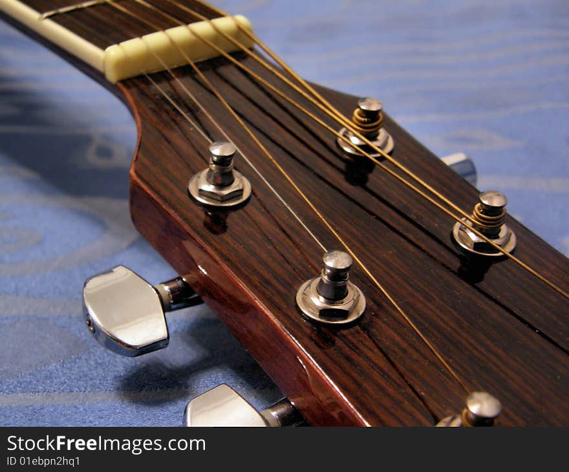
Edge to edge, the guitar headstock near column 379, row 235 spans 7.0 centimetres.
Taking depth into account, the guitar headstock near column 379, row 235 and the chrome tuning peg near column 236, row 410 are 6.5 centimetres apart.
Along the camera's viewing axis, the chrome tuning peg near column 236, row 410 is 27.0 centimetres out.
